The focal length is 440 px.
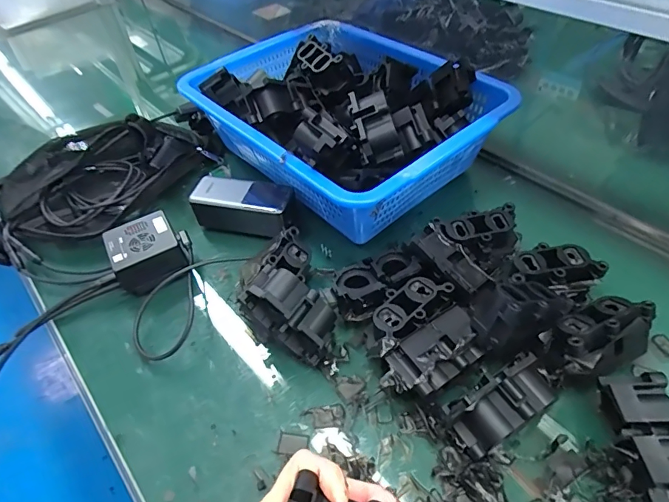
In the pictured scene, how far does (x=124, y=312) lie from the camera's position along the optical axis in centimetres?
51.5

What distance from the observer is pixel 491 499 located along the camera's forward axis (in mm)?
348

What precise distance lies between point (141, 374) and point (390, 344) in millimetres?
262

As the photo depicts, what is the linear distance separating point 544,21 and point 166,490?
40.70 inches

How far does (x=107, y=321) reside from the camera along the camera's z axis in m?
0.509

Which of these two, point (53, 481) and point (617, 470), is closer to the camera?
point (617, 470)

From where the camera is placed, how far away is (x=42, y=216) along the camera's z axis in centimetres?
63.3

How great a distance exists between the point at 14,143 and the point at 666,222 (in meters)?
1.144

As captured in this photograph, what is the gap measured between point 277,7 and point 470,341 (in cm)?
121.0

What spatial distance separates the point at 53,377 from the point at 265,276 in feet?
4.044

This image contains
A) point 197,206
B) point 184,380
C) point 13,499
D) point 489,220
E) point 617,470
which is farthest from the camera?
point 13,499

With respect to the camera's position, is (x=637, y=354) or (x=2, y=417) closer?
(x=637, y=354)

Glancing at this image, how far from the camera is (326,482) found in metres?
0.251

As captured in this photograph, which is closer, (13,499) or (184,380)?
(184,380)

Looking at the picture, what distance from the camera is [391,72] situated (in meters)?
0.592

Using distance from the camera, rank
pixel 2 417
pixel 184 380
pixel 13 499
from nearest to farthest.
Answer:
pixel 184 380
pixel 13 499
pixel 2 417

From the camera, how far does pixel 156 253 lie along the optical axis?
50.2cm

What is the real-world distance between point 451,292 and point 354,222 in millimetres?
131

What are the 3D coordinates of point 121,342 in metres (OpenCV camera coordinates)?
(-0.236, 0.101, 0.486)

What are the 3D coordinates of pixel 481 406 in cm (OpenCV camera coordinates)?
(12.3, 13.0, 36.8)

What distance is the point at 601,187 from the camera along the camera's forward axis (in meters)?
0.783

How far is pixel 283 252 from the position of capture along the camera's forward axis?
476 mm

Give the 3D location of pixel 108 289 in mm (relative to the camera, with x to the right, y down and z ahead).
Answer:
(-272, 46, 529)
